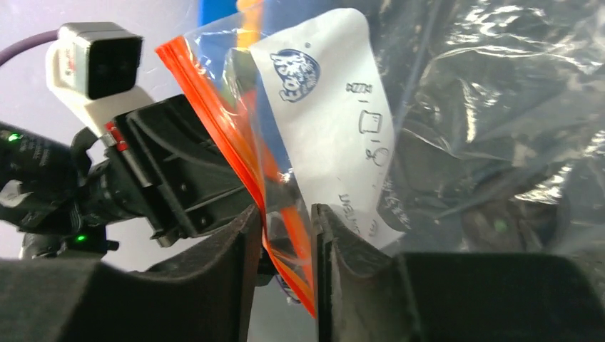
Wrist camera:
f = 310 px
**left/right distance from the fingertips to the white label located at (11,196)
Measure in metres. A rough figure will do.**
0.20m left, roughly.

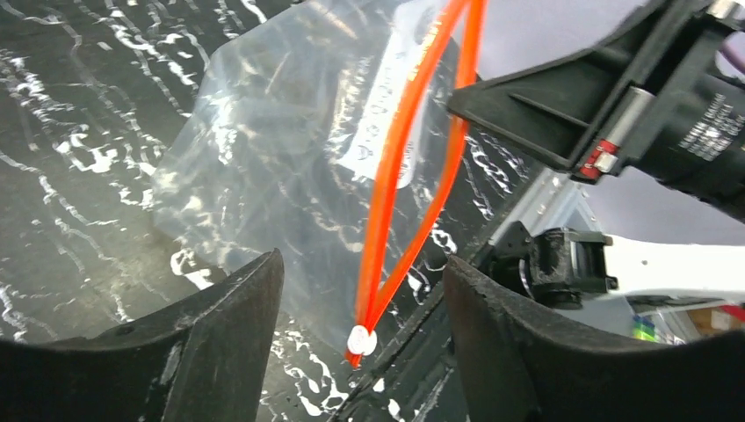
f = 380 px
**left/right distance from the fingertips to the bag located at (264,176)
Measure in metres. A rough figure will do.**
0.10m left, roughly.

